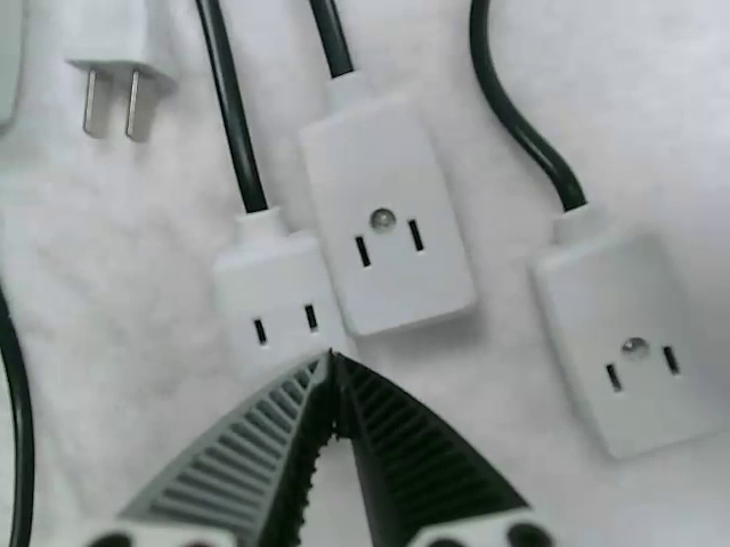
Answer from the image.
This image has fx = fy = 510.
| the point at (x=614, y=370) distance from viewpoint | 4 in |
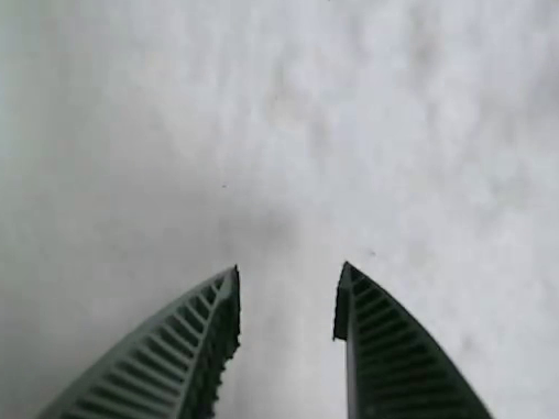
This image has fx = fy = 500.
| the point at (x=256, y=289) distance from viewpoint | 6 in |
